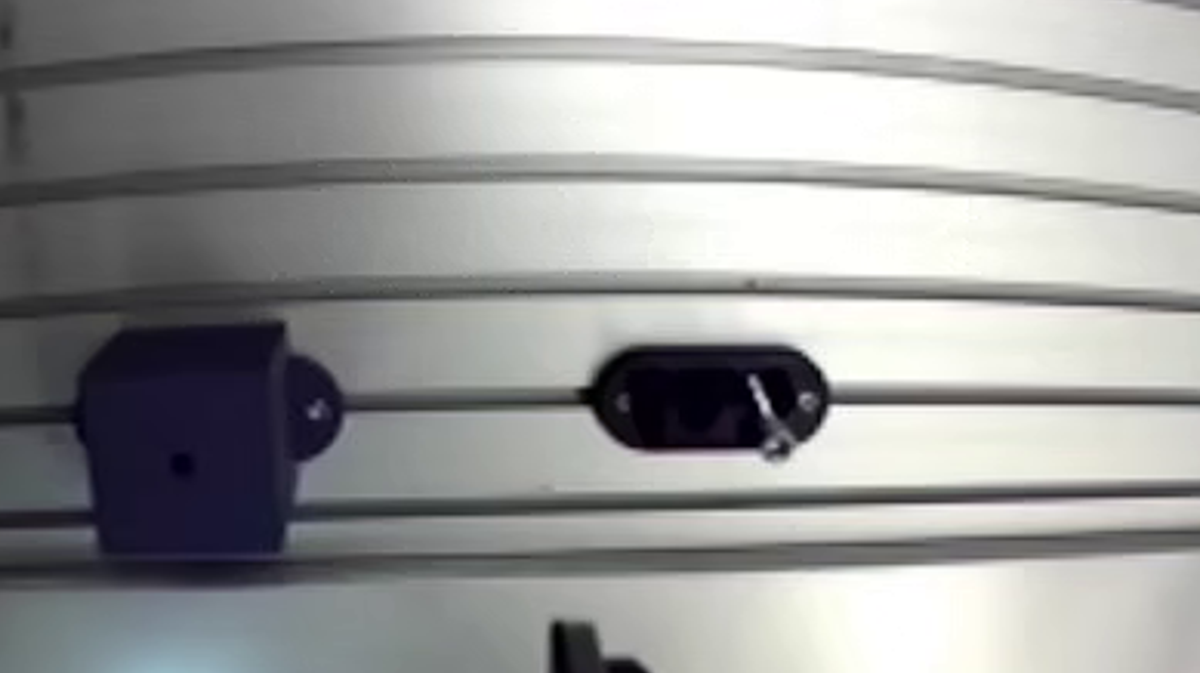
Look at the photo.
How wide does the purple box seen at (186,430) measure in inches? Approx. 3.1 in.
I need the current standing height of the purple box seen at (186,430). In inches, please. Approx. 2.7 in.
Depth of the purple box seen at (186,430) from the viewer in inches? Approx. 17.3 in.
